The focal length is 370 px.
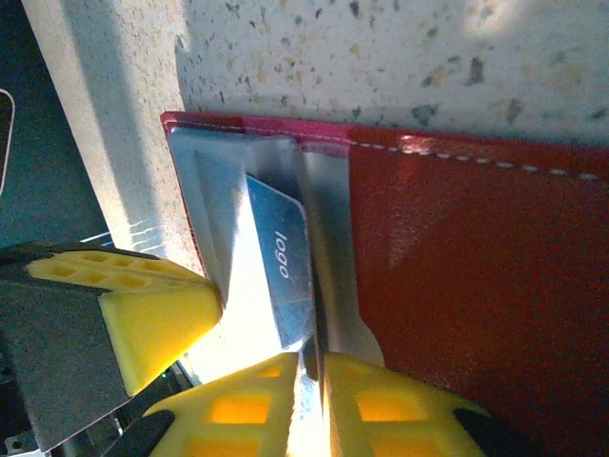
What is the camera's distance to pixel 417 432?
5.7 cm

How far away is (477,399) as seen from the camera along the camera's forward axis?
0.065 metres

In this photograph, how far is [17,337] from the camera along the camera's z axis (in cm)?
11.0

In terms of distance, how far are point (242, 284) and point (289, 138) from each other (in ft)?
0.177

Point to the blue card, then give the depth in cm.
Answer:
[278,262], 9.0 cm

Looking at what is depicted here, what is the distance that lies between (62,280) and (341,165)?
0.100m

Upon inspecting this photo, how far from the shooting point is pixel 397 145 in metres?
0.060

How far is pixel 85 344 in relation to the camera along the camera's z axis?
0.369 feet

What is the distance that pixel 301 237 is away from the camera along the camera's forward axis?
0.257 feet

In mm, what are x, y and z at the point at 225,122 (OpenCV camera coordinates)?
(-23, -31, 105)

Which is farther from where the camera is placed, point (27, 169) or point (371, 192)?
point (27, 169)

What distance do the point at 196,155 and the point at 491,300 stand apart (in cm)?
8.6

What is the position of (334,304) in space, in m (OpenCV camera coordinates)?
(0.007, 0.017, 0.090)

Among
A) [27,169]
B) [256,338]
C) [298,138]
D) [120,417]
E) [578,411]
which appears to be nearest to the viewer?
[578,411]

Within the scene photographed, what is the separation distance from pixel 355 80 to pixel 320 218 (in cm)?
3.0

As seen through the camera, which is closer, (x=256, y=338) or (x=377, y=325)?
(x=377, y=325)

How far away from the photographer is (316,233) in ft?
0.281

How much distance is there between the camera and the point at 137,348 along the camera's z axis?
11.6 centimetres
